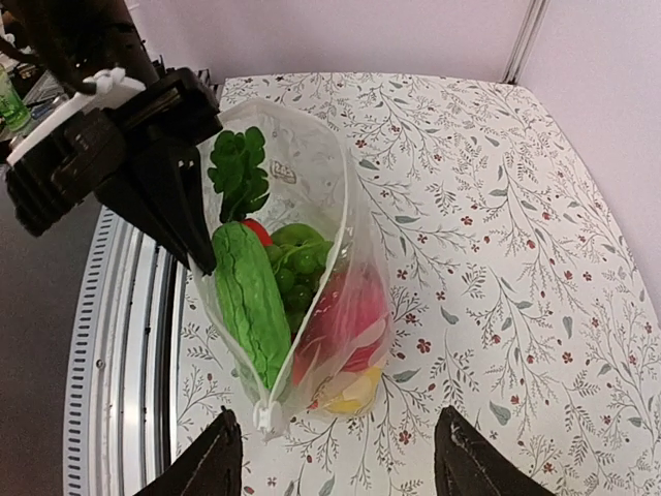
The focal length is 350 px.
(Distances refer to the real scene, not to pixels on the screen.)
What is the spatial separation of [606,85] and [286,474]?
0.784m

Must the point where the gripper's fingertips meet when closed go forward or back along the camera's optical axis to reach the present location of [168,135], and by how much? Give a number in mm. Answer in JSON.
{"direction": "forward", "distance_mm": 66}

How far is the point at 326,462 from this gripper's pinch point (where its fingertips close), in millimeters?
270

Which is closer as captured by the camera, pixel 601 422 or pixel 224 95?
pixel 601 422

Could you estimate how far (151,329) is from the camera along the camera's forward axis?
37.2 centimetres

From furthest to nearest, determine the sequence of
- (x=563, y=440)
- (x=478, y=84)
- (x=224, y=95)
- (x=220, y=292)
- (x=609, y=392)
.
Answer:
(x=478, y=84)
(x=224, y=95)
(x=609, y=392)
(x=563, y=440)
(x=220, y=292)

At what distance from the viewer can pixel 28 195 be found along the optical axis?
0.079 metres

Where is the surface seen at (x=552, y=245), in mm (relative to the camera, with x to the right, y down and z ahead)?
(331, 0, 459)

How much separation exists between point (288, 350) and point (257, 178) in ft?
0.467

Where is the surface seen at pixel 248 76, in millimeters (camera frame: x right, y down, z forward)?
(-172, -347, 656)

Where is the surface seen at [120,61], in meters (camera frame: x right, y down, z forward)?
(-0.114, -0.099, 0.148)

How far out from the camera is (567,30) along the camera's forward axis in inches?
20.60

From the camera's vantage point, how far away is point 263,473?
0.297m

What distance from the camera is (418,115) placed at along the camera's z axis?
60.3cm

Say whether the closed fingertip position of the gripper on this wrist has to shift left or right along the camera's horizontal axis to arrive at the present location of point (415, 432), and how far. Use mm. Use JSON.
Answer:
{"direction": "right", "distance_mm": 86}

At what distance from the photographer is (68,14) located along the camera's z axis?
111 mm

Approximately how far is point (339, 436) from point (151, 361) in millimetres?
224

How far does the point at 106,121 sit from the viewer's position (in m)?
0.106

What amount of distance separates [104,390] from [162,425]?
0.084 meters

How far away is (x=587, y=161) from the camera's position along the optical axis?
1.848 ft

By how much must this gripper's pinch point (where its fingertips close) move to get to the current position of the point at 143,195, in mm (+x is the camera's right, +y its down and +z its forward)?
(-100, -78, 72)

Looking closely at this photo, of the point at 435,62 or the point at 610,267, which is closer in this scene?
the point at 610,267

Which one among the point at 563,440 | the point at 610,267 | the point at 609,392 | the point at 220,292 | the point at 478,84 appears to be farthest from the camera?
the point at 478,84

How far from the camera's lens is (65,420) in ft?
0.978

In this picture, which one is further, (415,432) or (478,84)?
(478,84)

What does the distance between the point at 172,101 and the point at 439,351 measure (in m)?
0.354

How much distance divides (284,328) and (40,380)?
378 mm
